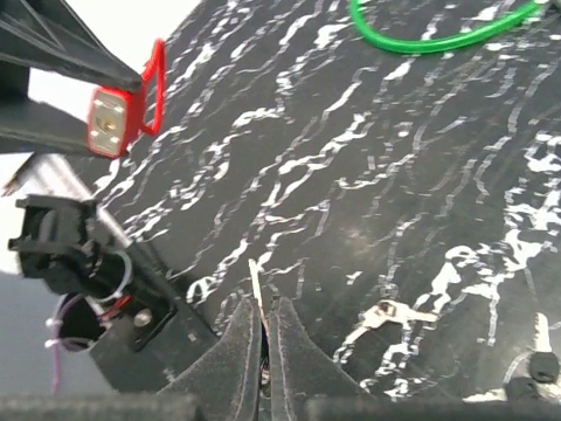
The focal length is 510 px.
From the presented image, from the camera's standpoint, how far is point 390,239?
1.592 feet

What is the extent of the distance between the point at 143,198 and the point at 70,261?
0.178m

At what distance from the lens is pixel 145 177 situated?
2.205 ft

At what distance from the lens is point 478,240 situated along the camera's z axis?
44.9 centimetres

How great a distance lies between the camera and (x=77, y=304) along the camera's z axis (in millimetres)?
609

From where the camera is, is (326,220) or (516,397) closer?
(516,397)

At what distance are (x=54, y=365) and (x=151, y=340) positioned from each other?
0.138 m

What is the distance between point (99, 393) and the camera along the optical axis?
1.776 feet

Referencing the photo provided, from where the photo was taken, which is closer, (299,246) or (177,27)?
(299,246)

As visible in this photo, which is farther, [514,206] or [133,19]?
[133,19]

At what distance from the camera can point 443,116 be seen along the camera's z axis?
1.723 feet

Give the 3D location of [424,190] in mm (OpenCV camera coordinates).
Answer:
(140, -19, 495)

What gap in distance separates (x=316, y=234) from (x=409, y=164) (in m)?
0.117

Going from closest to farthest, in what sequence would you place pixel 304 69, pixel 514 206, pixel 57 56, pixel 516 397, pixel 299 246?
pixel 57 56 → pixel 516 397 → pixel 514 206 → pixel 299 246 → pixel 304 69

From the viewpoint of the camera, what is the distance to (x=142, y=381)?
525mm

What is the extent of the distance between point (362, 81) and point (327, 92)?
0.140ft

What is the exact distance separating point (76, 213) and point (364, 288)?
292 millimetres

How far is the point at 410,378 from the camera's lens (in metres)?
0.417

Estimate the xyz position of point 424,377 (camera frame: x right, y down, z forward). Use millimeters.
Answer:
(120, 139, 414)

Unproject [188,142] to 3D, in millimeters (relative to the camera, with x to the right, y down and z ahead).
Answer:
(-120, -88, 667)

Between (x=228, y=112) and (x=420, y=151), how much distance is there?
0.261 meters

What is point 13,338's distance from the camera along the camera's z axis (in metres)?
0.636

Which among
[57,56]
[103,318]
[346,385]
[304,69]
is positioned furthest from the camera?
[304,69]
